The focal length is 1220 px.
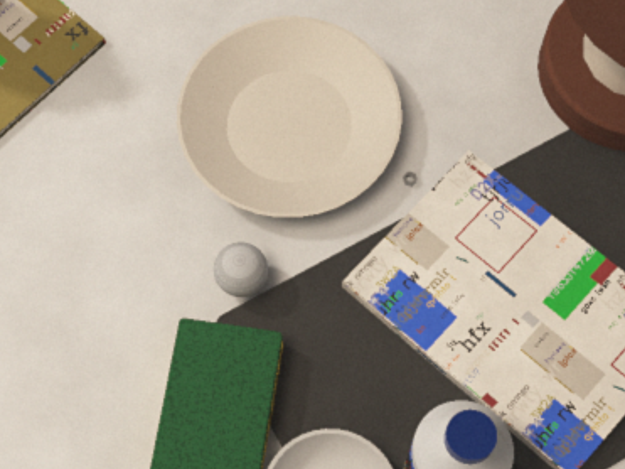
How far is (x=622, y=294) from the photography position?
2.897 feet

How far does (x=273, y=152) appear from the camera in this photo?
36.89 inches

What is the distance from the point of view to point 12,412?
2.840ft

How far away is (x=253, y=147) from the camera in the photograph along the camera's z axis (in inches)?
36.95

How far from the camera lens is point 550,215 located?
90.6 centimetres

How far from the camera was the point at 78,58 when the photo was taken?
963mm

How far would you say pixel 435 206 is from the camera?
2.981 feet
